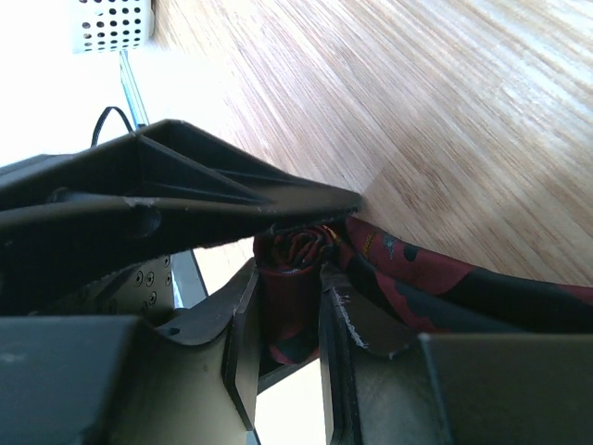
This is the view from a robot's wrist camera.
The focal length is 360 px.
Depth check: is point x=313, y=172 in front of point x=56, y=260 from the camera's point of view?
Nope.
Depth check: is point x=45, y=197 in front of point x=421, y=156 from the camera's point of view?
Yep.
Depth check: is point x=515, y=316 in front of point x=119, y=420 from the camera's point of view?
Nope.
